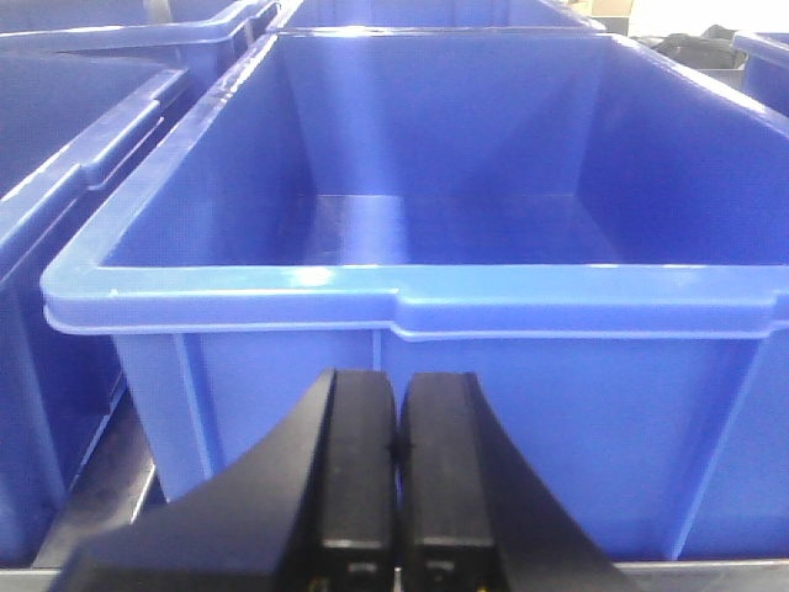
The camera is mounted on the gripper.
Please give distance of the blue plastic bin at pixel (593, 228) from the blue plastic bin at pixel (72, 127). 18.5 inches
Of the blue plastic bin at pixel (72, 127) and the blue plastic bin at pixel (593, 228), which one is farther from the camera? The blue plastic bin at pixel (593, 228)
